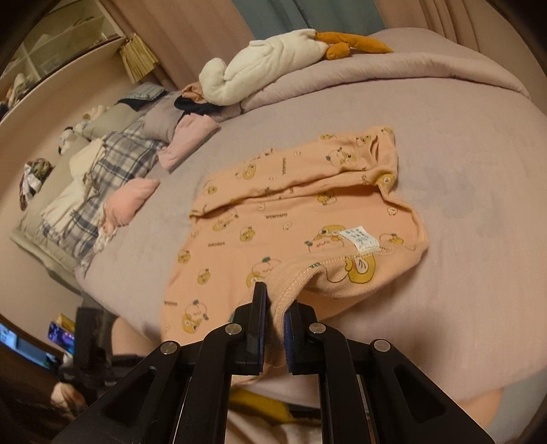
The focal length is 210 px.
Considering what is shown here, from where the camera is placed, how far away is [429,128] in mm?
254

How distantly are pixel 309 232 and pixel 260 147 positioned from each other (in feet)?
0.959

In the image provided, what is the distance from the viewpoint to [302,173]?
0.305m

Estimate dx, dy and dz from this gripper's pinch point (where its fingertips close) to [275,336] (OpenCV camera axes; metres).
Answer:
(0.000, 0.014, -0.034)

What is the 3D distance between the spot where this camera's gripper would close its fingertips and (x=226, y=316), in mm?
127

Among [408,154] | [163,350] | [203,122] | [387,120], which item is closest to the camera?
[163,350]

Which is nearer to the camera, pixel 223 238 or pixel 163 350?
pixel 163 350

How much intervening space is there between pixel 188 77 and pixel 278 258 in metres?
1.701

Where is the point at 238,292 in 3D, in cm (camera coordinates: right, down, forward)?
(-4.2, 6.8, 24.1)

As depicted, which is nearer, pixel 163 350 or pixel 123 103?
pixel 163 350

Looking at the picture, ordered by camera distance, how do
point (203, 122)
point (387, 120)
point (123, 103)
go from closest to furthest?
point (387, 120), point (203, 122), point (123, 103)

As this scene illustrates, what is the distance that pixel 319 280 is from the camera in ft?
0.391

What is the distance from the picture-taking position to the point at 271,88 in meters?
0.598

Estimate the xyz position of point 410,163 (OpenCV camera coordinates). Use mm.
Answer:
(191, -99, 236)

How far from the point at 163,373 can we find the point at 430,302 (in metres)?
0.199

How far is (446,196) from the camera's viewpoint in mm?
185

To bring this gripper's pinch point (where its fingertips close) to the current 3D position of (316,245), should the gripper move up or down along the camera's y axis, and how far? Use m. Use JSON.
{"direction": "up", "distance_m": 0.025}

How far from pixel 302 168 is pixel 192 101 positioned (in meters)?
0.693

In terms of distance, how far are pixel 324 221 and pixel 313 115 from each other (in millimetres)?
335

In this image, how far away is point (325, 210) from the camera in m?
0.255

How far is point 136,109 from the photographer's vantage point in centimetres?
96.3

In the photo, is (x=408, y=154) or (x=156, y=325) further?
(x=156, y=325)

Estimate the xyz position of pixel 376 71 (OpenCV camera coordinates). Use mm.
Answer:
(294, -467, 411)

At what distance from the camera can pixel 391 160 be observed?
0.760 ft

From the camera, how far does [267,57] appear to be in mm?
529

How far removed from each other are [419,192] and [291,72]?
2.069ft

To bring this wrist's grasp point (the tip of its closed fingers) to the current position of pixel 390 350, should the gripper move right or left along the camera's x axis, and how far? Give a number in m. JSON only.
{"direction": "right", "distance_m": 0.042}
